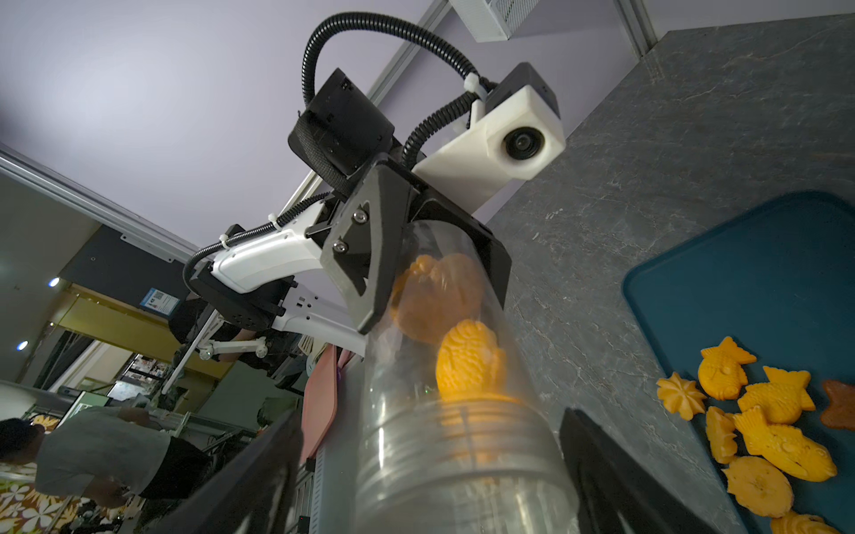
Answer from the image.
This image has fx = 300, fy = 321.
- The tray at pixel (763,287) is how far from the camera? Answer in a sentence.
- The range from the camera to the tray at pixel (763,287) is 325 millimetres.
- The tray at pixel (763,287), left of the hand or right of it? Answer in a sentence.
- The side of the gripper that the tray at pixel (763,287) is on is the right.
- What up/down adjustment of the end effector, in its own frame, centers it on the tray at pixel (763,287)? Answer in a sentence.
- The up/down move of the end effector in its own frame that lines it up with the tray at pixel (763,287) is 83 millimetres down.
